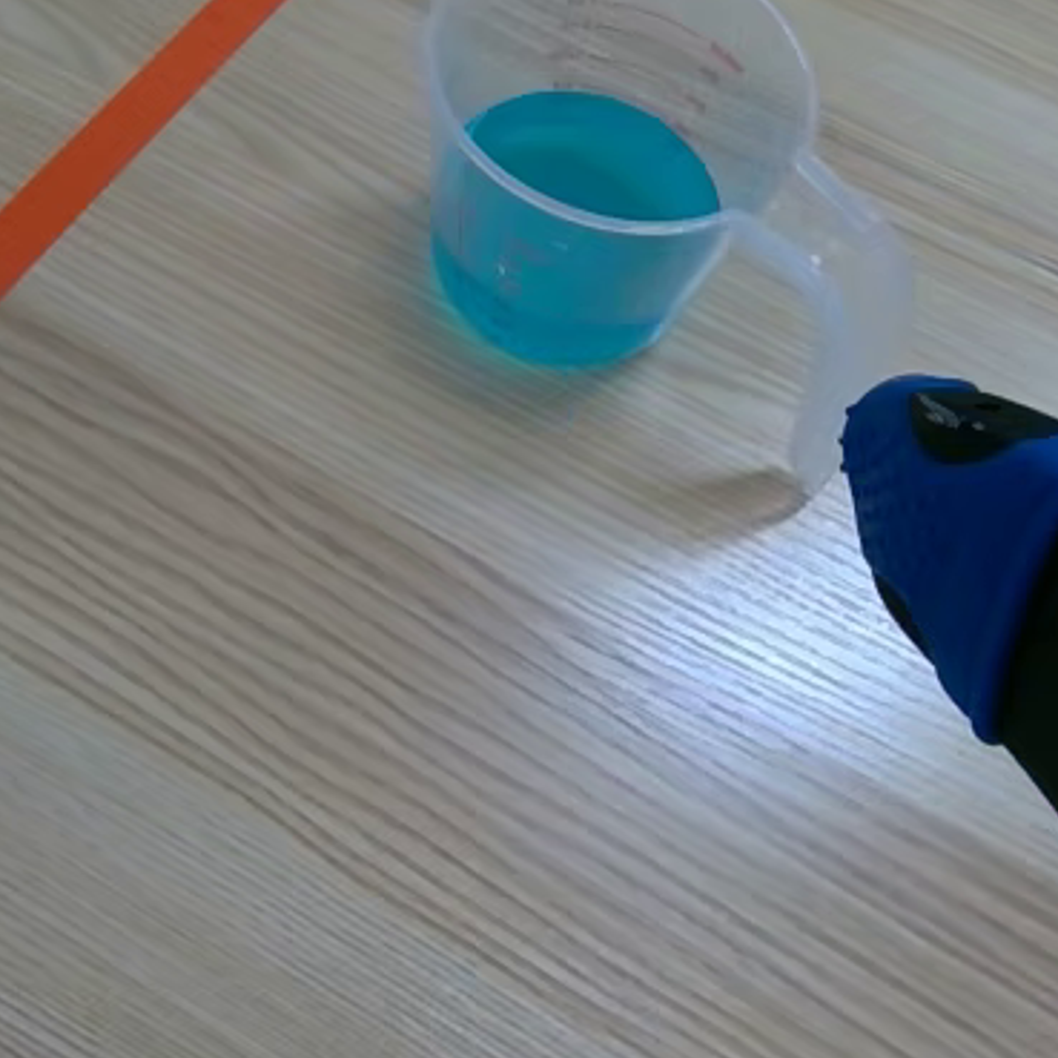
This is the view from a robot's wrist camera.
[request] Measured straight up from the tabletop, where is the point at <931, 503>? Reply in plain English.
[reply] Its height is 7.5 inches.
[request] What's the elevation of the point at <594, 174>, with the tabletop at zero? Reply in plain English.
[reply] Its height is 0.8 inches.
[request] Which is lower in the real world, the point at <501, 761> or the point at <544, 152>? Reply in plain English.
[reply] It's the point at <501, 761>.
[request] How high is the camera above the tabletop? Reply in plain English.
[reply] It's 10.9 inches up.
